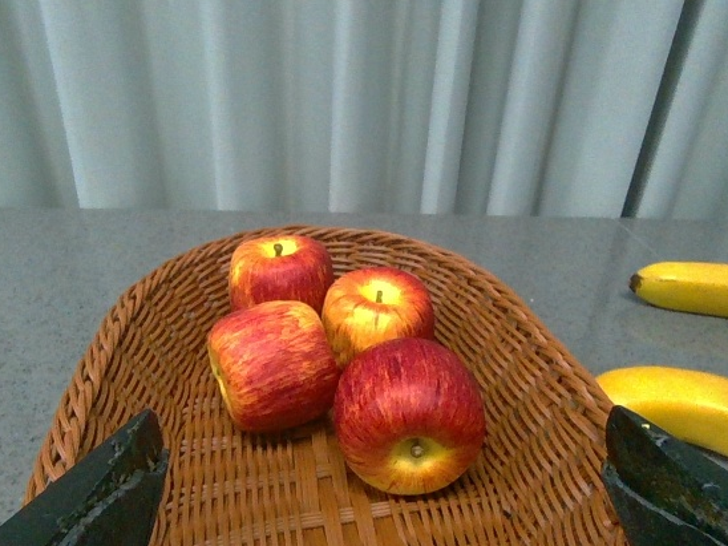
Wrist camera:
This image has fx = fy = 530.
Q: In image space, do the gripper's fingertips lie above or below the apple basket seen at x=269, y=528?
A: Above.
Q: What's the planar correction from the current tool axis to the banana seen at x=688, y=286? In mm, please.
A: Right 280 mm, down 128 mm.
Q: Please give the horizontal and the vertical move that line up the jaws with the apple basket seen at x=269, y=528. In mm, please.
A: Left 35 mm, down 139 mm.
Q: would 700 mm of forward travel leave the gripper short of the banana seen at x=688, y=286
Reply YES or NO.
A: NO.
